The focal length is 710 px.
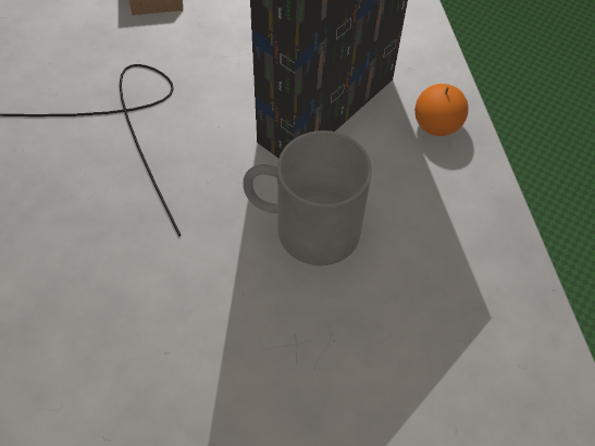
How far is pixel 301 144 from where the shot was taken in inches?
27.28

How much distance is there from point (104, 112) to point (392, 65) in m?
0.344

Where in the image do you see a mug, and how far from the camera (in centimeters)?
(318,181), 75.5 centimeters

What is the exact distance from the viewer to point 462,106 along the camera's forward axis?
79.3 centimetres

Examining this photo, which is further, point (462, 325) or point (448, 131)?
point (448, 131)

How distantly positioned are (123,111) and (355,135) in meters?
0.275

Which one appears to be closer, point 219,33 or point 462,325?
point 462,325

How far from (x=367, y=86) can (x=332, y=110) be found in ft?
0.211

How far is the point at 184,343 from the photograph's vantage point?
689 mm

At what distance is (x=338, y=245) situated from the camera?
708mm

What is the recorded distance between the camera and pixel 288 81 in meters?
0.688

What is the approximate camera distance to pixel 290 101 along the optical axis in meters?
0.710

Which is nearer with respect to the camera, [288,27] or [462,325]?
[288,27]

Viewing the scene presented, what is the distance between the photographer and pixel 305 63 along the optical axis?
677 mm

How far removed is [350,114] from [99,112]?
29.6 cm

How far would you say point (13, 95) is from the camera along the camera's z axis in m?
0.853

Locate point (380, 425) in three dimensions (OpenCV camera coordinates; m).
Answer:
(0.075, 0.185, 0.650)

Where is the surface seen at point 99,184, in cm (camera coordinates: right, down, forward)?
(-22.0, -4.3, 78.6)
